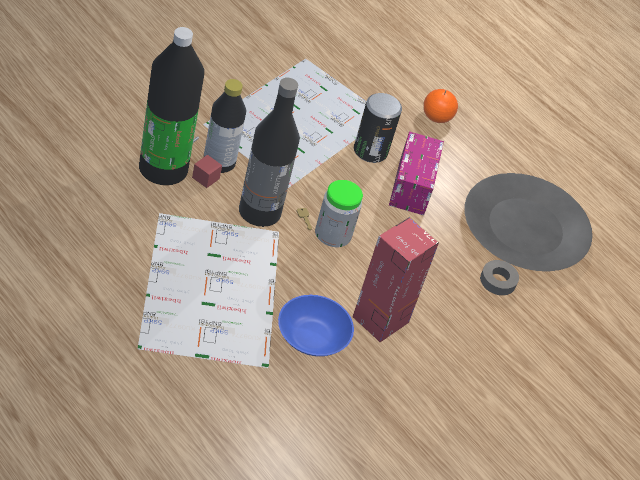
Which one is closer to the lens, the plate located at 528,222 or point 519,468, in this image? Tell me briefly.
Answer: The nearer one is point 519,468.
Which is closer to the camera if you compare point 439,122 and the bottle located at 171,111? Tell me briefly.
Answer: The bottle located at 171,111.
What's the distance from my viewpoint to the box located at 416,173? Tell me briefly.
Answer: Its depth is about 2.49m.
